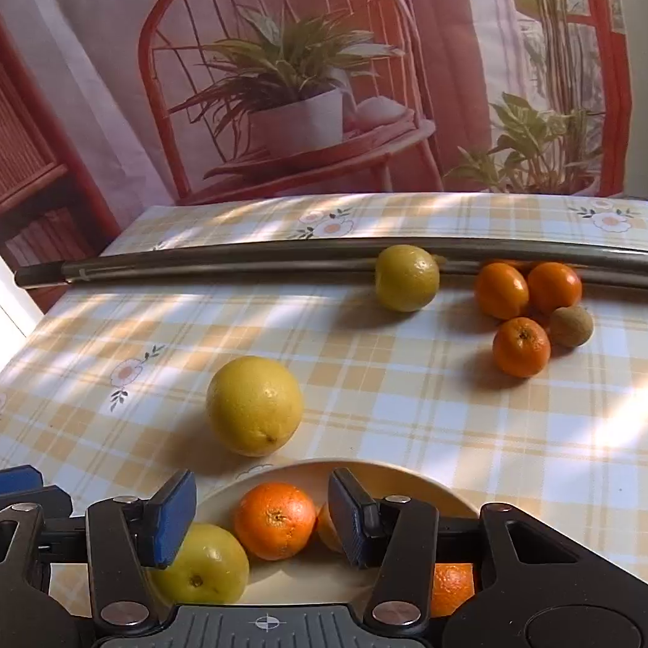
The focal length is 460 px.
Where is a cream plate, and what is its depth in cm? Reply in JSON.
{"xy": [406, 474], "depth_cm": 20.7}
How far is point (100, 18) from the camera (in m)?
0.459
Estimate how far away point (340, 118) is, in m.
0.614
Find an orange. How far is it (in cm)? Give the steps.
Position in the image: (276, 519)
Edge pixels: (246, 549), (304, 491)
Span in pixels = √((304 − 246)² + (549 − 491)²) = 82 px
Physical span ≈ 4.0 cm
Distance = focal length × physical span / span in pixels = 460 × 4.0 / 82 = 22.4 cm
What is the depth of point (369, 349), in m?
0.308
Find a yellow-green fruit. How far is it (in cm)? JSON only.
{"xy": [202, 564], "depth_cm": 19.3}
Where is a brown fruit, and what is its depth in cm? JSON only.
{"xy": [570, 327], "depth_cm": 23.6}
